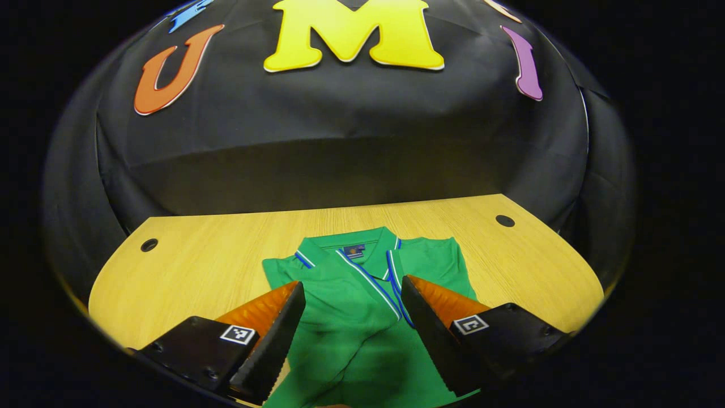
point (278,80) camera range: 208 mm.
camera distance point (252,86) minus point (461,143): -127 mm.
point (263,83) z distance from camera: 203 mm.
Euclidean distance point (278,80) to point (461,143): 384 mm.
